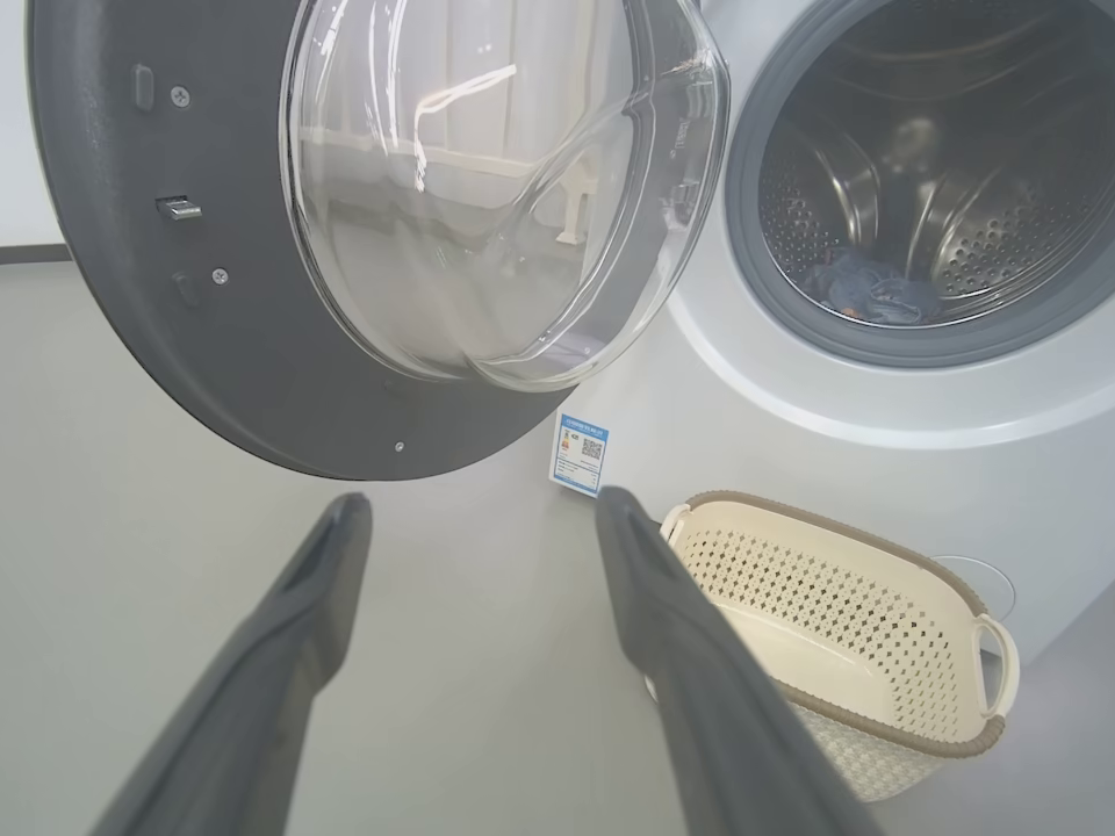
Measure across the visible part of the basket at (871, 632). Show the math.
True size: about 25.0 cm
Edge pixels: (774, 503), (964, 757)
Size in the image = sqrt((964 - 774)^2 + (757 - 503)^2) = 317 px
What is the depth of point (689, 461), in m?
0.639
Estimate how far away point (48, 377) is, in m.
1.015
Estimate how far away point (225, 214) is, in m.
0.237
